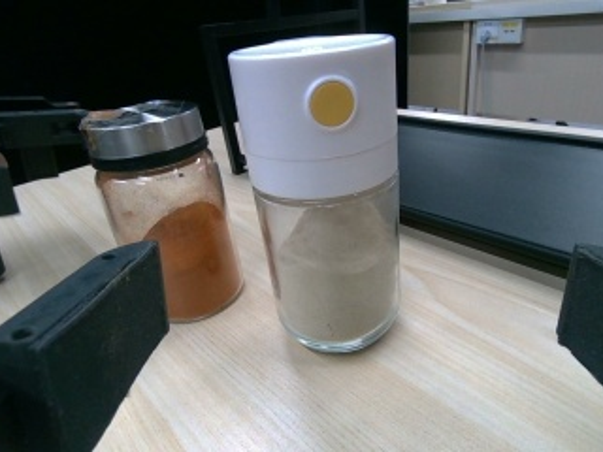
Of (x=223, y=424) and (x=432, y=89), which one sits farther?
(x=432, y=89)

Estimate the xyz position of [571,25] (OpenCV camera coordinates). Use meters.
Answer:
(0.858, -0.637, 1.248)

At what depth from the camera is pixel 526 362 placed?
0.182 metres

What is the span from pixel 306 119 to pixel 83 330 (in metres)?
0.096

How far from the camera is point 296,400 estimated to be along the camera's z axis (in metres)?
0.180

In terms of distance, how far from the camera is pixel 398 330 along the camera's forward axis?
8.26 inches

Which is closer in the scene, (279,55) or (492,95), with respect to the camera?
(279,55)

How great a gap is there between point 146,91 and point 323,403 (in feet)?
3.949

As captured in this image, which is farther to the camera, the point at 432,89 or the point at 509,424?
the point at 432,89

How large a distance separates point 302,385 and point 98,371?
130 millimetres

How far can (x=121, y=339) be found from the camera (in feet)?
0.257

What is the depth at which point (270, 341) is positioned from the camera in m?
0.214

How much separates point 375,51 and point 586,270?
9.4 cm

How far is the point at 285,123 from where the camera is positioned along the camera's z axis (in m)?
0.141

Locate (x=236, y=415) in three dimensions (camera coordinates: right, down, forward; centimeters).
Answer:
(-2.8, 8.2, 17.8)

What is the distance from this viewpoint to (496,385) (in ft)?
0.571

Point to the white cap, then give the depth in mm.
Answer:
[313,100], 135 mm

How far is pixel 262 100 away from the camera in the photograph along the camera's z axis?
5.53 inches
